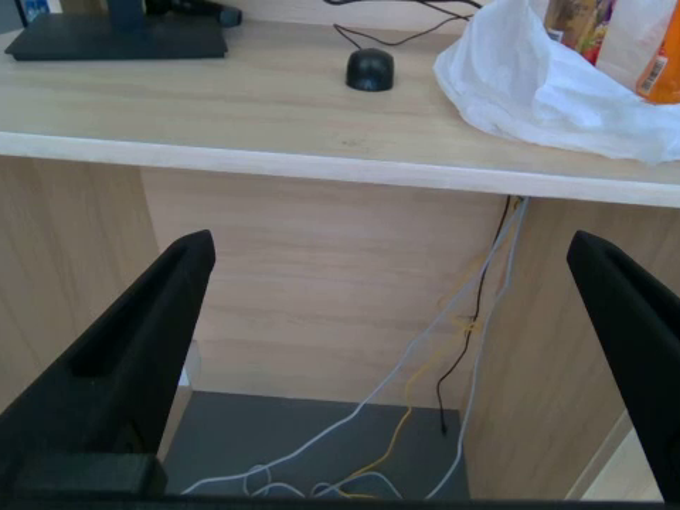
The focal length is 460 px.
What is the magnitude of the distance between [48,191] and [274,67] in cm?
38.7

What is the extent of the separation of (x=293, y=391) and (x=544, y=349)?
75.3 cm

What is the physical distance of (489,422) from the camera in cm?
99.5

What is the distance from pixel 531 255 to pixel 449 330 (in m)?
0.333

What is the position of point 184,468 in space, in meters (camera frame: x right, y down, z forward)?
(-0.375, 0.523, 1.153)

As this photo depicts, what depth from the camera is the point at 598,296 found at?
0.385 ft

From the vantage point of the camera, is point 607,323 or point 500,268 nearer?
point 607,323

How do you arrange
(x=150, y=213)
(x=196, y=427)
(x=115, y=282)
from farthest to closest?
1. (x=196, y=427)
2. (x=150, y=213)
3. (x=115, y=282)

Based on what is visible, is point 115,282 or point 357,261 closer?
point 115,282

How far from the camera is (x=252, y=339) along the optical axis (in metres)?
1.182

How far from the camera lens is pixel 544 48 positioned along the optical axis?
32.7 centimetres

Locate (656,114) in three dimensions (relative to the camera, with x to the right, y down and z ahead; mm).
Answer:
(209, -93, 300)

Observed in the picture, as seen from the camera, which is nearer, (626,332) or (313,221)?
(626,332)

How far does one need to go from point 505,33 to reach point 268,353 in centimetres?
98.2

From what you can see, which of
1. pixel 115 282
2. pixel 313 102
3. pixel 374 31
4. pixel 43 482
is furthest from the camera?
pixel 115 282

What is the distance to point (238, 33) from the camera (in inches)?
26.71

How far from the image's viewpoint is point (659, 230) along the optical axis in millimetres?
484

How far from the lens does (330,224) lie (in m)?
0.953

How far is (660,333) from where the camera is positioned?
0.091 m

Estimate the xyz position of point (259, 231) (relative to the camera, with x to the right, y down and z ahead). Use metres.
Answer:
(-0.161, -0.045, 0.980)

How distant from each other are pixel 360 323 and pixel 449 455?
1.373ft

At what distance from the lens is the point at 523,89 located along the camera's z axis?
0.357m

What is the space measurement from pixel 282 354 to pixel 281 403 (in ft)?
0.517
